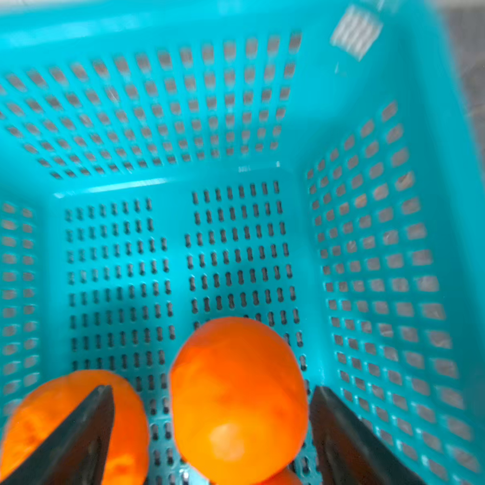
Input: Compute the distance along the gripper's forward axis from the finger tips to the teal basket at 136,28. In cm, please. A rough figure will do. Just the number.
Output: 8
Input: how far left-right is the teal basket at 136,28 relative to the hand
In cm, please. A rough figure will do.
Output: 4 left
